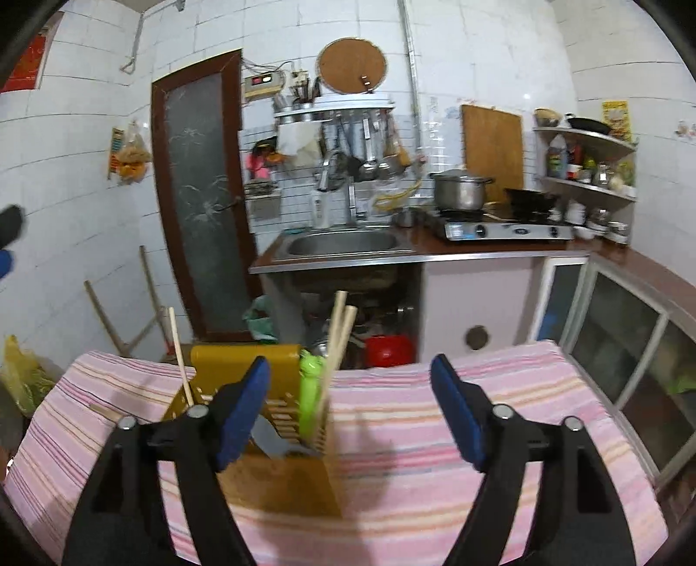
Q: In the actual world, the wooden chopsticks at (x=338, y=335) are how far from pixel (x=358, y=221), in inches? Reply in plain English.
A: Straight-line distance, the wooden chopsticks at (x=338, y=335) to pixel (x=358, y=221): 47.3 inches.
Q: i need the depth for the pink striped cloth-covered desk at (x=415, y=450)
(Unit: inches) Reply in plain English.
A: The distance from the camera to the pink striped cloth-covered desk at (x=415, y=450) comes out to 10.2 inches.
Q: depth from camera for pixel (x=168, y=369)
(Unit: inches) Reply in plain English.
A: The distance from the camera to pixel (x=168, y=369) comes out to 15.7 inches.
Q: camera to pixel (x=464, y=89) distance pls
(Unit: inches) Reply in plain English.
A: Pixel (x=464, y=89) has a depth from the camera of 43.6 inches.
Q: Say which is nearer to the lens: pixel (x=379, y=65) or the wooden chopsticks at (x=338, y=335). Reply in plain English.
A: In the depth comparison of pixel (x=379, y=65) and the wooden chopsticks at (x=338, y=335), the closer one is the wooden chopsticks at (x=338, y=335).
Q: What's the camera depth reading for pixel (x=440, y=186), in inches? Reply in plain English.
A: Pixel (x=440, y=186) has a depth from the camera of 40.6 inches.
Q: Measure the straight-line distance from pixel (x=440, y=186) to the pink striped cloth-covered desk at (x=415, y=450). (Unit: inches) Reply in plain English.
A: As the crow flies, pixel (x=440, y=186) to the pink striped cloth-covered desk at (x=415, y=450) is 40.6 inches.
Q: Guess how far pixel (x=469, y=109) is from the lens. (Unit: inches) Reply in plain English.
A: Pixel (x=469, y=109) sits 45.1 inches from the camera.
